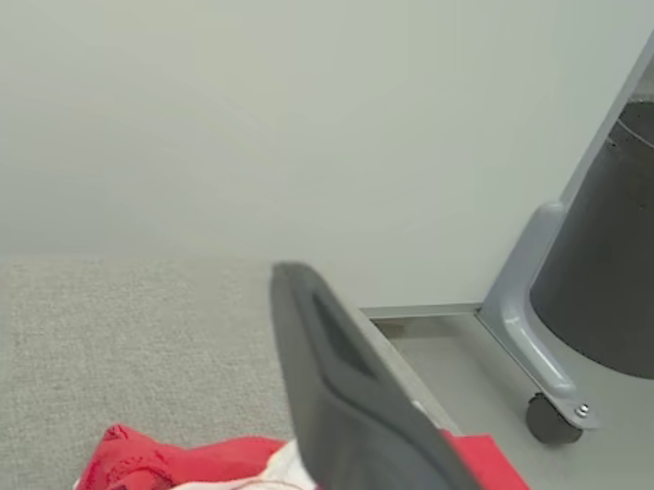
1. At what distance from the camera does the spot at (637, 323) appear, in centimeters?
115.4 cm
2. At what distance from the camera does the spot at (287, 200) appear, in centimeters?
79.8 cm
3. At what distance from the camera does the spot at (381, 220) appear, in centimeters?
88.1 cm
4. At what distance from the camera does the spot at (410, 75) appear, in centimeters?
77.6 cm
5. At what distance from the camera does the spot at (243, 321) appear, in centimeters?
41.4 cm
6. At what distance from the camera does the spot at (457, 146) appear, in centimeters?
86.7 cm
